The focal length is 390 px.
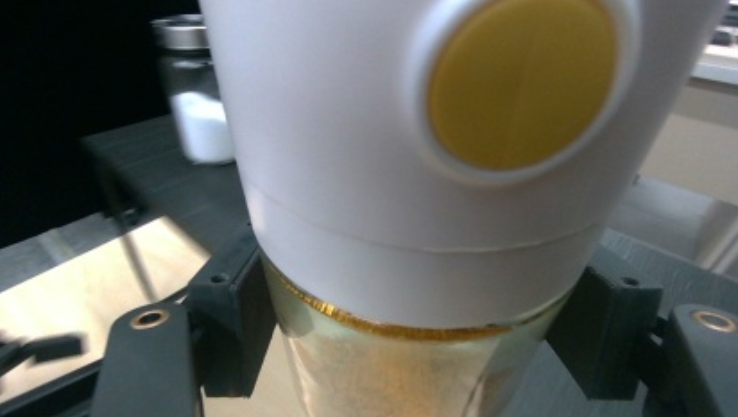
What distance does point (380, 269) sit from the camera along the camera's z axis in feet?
0.175

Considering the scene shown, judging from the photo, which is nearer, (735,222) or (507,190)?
(507,190)

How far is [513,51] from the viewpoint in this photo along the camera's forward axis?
0.036m

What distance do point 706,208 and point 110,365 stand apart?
162.4cm

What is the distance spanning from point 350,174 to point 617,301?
57 mm

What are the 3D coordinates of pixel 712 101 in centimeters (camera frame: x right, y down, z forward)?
(97.9, -30.7, 111.1)

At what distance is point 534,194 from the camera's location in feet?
0.153

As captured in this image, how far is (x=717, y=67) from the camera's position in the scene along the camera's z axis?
105.7 centimetres

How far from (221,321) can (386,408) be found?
3.6 cm

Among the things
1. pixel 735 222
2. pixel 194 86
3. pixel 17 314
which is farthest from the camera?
pixel 735 222

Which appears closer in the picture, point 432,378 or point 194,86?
point 432,378

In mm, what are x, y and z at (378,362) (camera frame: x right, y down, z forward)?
(2, 26, 67)

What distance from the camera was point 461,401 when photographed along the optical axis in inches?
2.92

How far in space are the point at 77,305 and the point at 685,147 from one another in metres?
1.559

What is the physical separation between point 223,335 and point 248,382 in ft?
0.039

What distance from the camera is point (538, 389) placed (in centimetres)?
42.5

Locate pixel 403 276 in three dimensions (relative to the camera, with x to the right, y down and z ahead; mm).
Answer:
(5, 9, 53)

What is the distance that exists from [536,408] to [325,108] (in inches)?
18.32

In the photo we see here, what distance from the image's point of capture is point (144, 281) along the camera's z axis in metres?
0.528

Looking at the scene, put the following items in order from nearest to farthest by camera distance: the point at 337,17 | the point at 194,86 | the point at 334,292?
the point at 337,17, the point at 334,292, the point at 194,86

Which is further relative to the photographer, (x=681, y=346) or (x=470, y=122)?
(x=681, y=346)

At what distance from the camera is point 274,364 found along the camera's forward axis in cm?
43.1

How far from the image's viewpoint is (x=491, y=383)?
7.3cm
